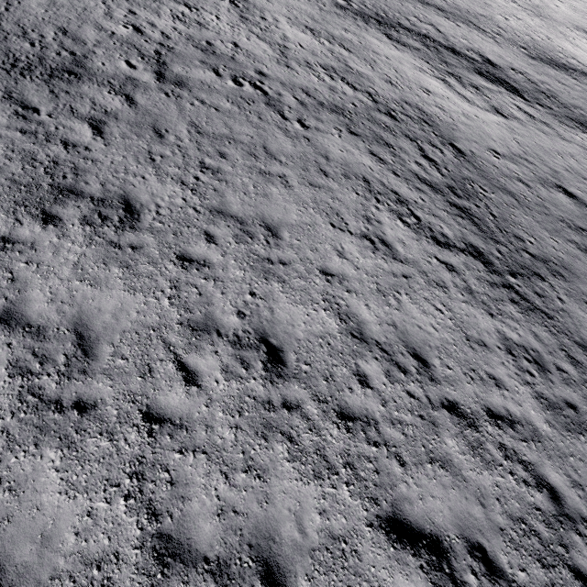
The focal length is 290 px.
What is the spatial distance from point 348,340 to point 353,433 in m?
2.29

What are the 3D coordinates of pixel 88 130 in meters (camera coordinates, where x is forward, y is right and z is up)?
(9.94, -6.94, 5.51)

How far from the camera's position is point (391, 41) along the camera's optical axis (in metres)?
23.3

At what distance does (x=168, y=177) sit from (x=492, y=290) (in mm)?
11758

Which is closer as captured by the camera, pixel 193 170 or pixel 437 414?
pixel 437 414

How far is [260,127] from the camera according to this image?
12.5 metres

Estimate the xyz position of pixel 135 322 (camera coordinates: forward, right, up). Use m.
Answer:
(6.86, -3.70, -0.68)

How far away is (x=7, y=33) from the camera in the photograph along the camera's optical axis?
467 inches

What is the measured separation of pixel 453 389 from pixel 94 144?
1327 centimetres

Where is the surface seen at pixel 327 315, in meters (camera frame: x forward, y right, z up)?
(8.20, 0.96, -0.60)

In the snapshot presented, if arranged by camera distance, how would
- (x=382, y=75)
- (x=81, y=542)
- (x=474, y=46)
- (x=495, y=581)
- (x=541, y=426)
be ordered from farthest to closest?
(x=474, y=46)
(x=382, y=75)
(x=541, y=426)
(x=495, y=581)
(x=81, y=542)

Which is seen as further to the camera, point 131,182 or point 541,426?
point 131,182

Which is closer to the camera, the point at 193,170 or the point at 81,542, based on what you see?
the point at 81,542

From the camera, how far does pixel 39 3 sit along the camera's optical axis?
13766mm

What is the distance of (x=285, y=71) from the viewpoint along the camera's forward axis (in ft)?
52.2

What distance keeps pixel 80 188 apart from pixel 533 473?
14122mm

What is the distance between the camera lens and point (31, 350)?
6051 millimetres

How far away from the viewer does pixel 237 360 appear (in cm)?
690

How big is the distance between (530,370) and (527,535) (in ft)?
14.3

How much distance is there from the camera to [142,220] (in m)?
8.47

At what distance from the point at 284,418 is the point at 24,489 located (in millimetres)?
4599

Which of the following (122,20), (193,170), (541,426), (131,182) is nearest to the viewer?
(541,426)

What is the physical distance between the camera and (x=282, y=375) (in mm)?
6949
